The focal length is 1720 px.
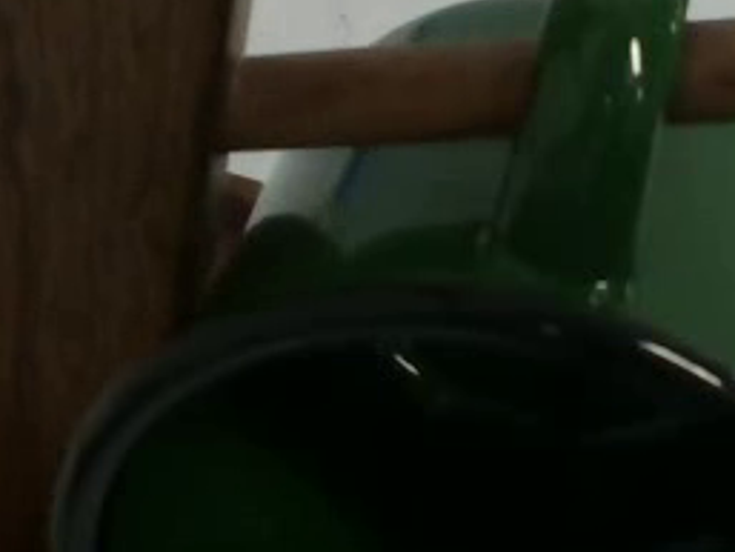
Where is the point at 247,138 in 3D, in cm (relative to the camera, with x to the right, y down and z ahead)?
(-1.1, -1.3, 16.3)

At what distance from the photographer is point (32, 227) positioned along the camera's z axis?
6.71 inches

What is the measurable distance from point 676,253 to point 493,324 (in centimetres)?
2.6

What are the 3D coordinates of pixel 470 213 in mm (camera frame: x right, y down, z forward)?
(9, -6, 160)

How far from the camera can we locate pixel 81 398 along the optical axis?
0.644 ft

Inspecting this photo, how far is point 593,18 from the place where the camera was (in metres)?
0.162

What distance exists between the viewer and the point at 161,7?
0.456 ft

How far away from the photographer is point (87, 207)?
16.5cm

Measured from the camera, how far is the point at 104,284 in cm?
17.6

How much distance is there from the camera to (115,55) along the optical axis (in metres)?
0.145

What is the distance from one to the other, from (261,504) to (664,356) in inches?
2.58

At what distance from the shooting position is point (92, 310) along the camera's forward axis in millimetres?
181

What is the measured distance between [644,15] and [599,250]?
0.025 m

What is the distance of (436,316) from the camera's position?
147mm

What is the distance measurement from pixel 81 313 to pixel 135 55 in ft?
0.145

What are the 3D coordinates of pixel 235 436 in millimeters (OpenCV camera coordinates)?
(-15, 18, 196)
